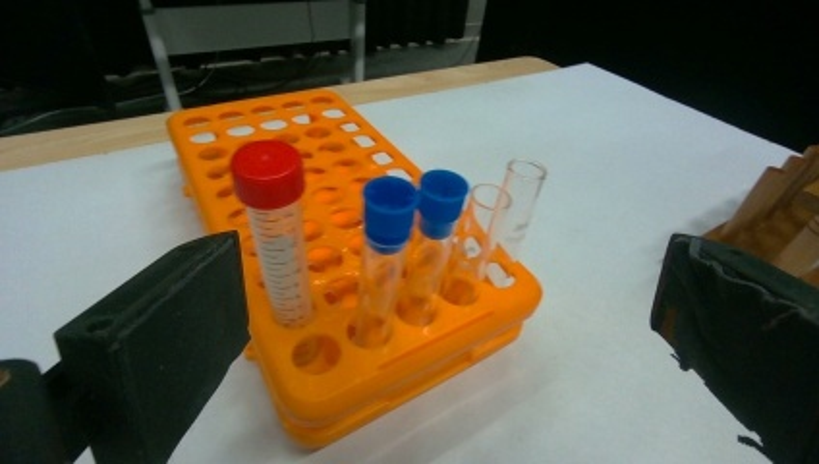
Operator: Would sliding the blue-capped tube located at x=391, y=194 leftward in the image start closing the horizontal gap to the red cap located at x=265, y=163?
Robot: yes
Operator: Is it wrong to say that the blue-capped tube sits left of the red cap located at x=265, y=163 from the camera's point of view?
Robot: yes
